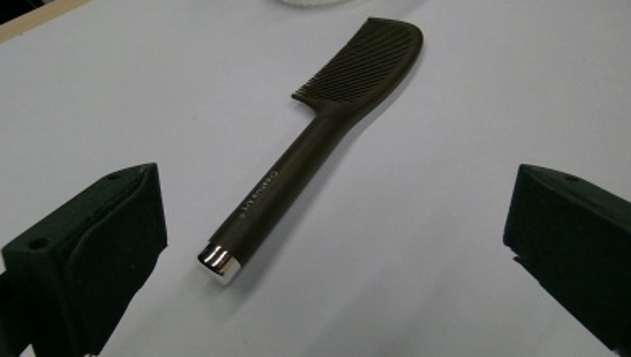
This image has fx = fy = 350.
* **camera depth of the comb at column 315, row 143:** 7.1 in
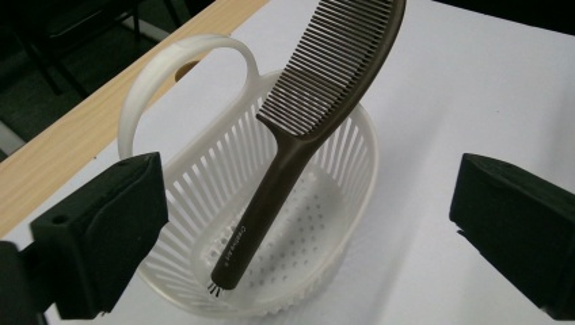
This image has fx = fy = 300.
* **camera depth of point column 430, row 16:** 14.4 in
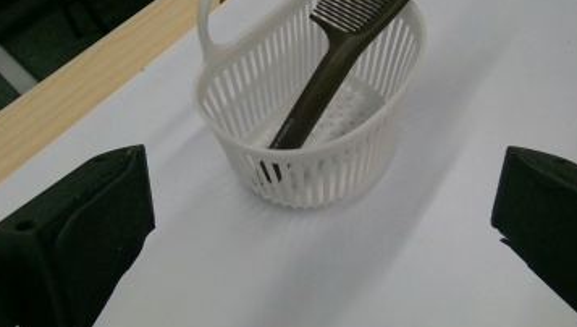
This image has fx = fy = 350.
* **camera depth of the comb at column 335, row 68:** 8.3 in
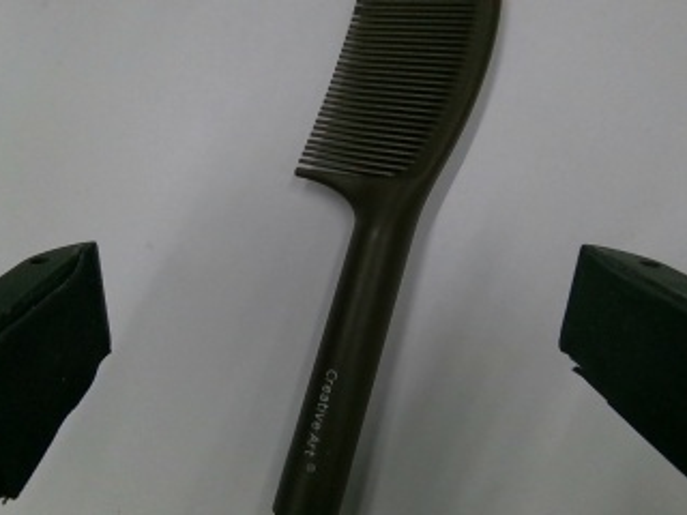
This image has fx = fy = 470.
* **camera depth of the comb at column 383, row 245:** 5.7 in
